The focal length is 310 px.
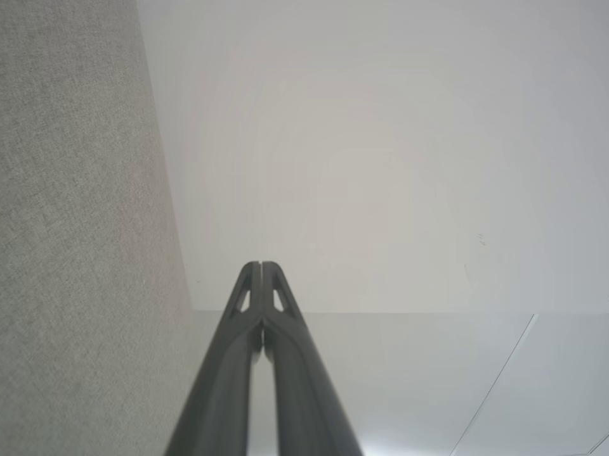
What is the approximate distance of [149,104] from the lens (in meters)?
0.326

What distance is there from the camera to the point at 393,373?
38.95 inches

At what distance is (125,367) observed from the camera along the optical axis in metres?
0.255

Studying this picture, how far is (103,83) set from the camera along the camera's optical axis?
0.217 metres

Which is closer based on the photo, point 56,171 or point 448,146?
point 56,171

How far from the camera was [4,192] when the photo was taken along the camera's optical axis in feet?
0.434

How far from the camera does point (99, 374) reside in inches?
8.54

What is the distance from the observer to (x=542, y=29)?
46.3 centimetres

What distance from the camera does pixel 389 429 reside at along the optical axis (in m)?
1.166

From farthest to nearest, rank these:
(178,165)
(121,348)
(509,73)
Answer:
(178,165), (509,73), (121,348)

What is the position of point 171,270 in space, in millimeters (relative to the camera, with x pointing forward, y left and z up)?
(384, 170, -54)

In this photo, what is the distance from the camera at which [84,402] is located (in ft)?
0.651

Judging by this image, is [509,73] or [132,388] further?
[509,73]

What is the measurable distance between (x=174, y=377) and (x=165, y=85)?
49.5cm

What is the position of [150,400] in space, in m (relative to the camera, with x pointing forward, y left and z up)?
(0.312, 0.161, -0.183)

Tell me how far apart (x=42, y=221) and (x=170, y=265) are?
0.748ft

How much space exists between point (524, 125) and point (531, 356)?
0.759 meters

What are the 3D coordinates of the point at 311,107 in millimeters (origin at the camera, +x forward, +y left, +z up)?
(566, -12, 221)

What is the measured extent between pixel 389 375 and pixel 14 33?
1102mm

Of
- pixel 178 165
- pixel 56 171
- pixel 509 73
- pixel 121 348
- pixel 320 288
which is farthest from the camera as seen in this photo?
pixel 320 288

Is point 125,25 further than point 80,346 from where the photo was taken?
Yes

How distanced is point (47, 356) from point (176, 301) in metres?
0.240

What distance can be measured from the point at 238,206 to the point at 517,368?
97.5 cm
